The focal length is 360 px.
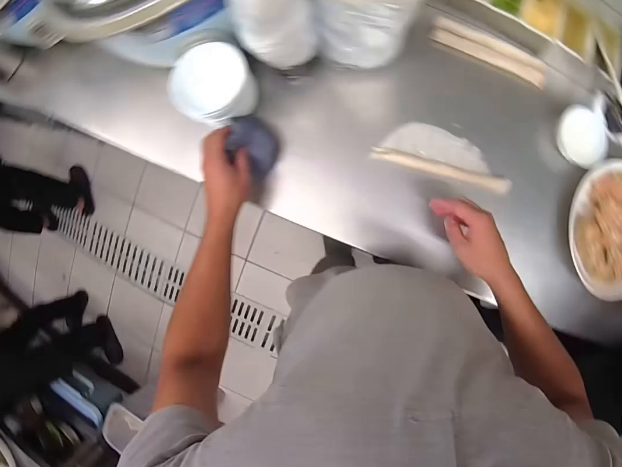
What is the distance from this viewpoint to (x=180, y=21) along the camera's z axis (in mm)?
402

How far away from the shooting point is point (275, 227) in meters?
1.499

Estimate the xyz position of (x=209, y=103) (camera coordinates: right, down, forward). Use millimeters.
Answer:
(-144, -178, 463)

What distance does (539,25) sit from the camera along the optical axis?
459 millimetres

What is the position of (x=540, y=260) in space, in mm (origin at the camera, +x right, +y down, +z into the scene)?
(435, 56, 584)

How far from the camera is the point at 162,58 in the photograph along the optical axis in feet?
1.570

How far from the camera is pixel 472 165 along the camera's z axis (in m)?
0.545

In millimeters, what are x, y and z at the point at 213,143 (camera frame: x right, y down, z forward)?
(-146, -133, 511)

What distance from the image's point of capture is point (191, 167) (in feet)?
2.068

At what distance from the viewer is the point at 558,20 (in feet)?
1.457

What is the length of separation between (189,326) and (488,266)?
381 mm

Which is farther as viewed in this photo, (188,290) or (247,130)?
(247,130)

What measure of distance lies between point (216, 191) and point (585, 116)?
65.6 centimetres

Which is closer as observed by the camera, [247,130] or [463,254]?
[463,254]

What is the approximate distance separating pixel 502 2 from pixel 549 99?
21.0cm

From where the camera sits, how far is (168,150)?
0.647 m

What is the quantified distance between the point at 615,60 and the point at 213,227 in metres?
0.773

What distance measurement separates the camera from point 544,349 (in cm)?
34.9

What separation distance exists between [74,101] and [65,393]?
1.257m

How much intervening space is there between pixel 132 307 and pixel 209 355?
1.397m
